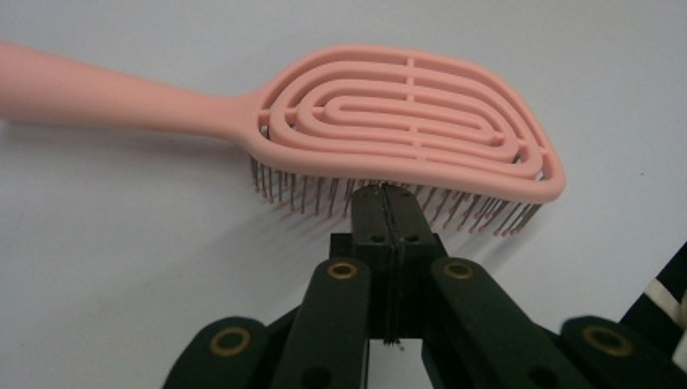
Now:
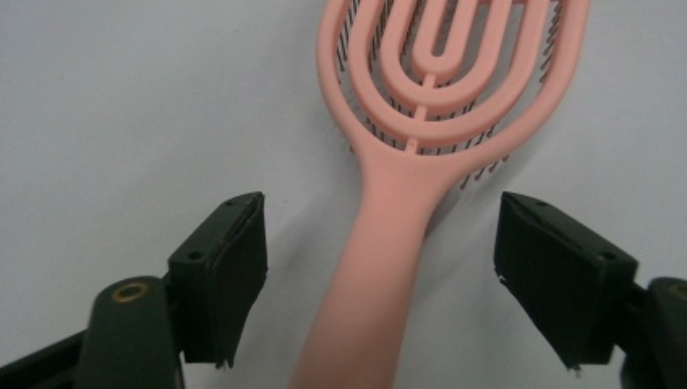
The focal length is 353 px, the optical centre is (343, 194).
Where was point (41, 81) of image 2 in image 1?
out of view
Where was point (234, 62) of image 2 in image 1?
[166, 37]
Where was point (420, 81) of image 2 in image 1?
moved
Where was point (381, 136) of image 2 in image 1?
moved
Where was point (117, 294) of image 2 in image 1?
on the gripper
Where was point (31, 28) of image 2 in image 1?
out of view
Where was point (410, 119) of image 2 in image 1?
moved
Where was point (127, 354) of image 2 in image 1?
on the gripper
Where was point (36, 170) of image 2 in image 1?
out of view
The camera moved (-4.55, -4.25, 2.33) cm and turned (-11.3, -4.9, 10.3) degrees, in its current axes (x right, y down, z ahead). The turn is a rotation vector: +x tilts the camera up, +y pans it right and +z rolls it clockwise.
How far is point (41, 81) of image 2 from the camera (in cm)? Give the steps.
In image 1: out of view, so can't triangulate
Estimated depth ≈ 14.2 cm
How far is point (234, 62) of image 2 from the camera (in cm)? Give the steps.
In image 1: (166, 37)
Lens distortion: small
Without the rotation = (166, 37) rotated by (11.3, 4.9, -10.3) degrees = (153, -10)
Disparity in x = 153 - 234 = -81 px
Pixels from centre = 153 - 343 = -190 px
Depth = (focal length × move right - pixels from centre × move ahead) / disparity = (353 × (-4.55) - (-190) × 2.33) / (-81) = (-1606.15 - (-442.7)) / (-81) = -1163.45 / (-81) = 14.4 cm
